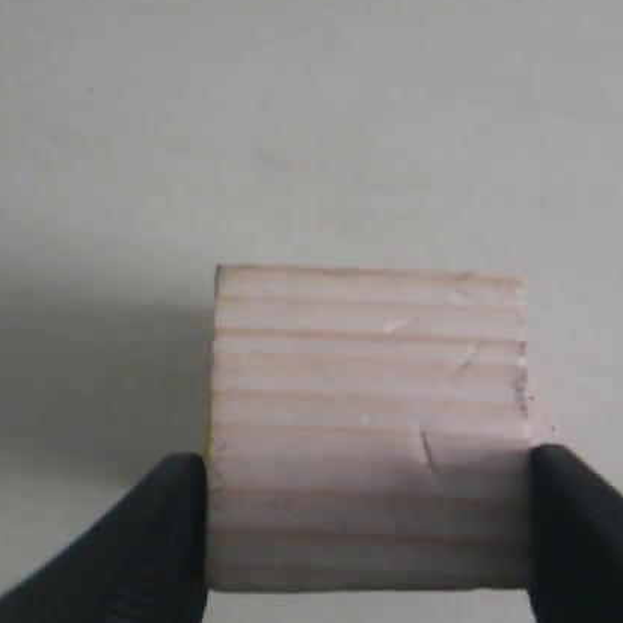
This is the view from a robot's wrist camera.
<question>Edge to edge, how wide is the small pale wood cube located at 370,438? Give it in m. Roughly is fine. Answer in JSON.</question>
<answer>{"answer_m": 0.05}</answer>
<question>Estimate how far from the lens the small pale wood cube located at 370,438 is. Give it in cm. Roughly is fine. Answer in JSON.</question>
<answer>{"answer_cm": 11}</answer>
